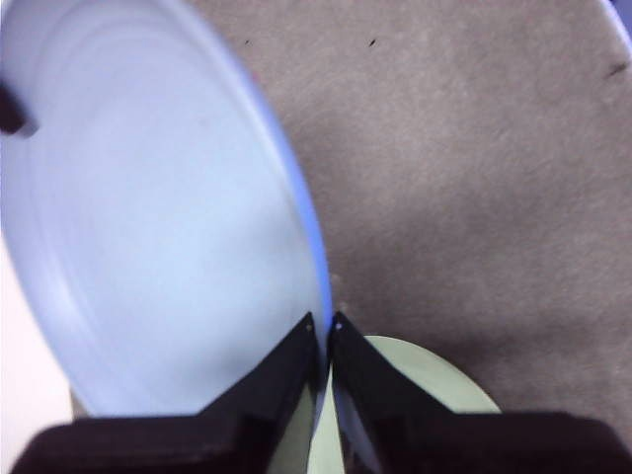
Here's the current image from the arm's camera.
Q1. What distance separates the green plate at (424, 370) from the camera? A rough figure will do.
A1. About 28 centimetres

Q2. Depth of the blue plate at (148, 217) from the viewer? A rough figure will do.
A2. About 15 centimetres

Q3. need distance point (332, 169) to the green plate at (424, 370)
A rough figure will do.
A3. About 16 centimetres

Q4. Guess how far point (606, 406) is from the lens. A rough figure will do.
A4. About 23 centimetres

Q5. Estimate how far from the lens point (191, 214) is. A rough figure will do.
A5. About 14 centimetres

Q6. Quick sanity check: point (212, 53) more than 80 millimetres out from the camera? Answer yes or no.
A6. Yes

